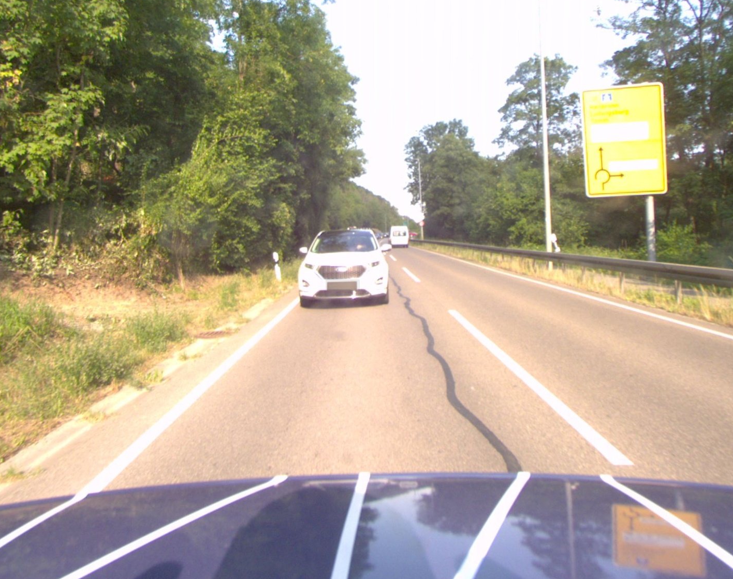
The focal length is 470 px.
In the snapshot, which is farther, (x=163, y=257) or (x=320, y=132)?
(x=320, y=132)

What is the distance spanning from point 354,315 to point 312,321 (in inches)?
34.9

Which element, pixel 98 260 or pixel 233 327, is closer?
pixel 233 327

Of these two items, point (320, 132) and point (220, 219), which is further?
point (320, 132)

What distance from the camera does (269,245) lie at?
1817 centimetres

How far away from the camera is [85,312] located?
9.39 metres

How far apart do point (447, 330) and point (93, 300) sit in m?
7.18

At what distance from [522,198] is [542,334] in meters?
26.2

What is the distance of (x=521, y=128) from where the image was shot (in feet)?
124

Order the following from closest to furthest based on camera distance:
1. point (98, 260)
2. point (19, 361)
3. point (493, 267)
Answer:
point (19, 361) → point (98, 260) → point (493, 267)

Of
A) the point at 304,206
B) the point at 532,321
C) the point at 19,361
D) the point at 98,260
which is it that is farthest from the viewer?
the point at 304,206

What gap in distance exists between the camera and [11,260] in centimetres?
911

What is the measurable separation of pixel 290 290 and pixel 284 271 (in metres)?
1.33

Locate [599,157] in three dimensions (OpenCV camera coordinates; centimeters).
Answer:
(710, -405, 1406)

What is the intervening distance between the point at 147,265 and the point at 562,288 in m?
10.9

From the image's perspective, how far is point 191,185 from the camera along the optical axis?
37.2 feet

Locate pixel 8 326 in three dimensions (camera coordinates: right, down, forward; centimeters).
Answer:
(-450, 44, 598)

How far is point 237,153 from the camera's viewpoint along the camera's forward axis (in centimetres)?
1365

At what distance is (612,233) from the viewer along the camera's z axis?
3130 cm

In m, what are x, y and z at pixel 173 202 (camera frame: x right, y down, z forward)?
(-4.62, -2.11, 11.09)

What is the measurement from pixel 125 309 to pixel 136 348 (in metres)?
4.27

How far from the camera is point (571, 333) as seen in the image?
744 centimetres

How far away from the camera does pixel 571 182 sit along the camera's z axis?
30.8 meters
